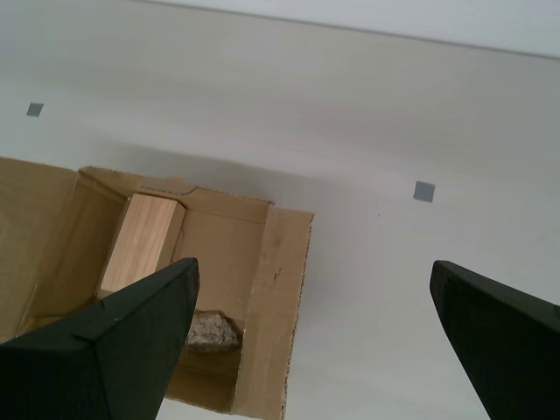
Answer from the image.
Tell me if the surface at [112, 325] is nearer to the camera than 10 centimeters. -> yes
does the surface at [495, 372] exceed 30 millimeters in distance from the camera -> yes
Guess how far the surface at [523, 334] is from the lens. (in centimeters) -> 7.1 centimeters
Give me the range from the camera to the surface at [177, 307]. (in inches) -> 3.5 inches
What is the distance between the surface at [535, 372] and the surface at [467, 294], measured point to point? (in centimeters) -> 2.3 centimeters
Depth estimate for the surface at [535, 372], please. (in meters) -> 0.068 meters
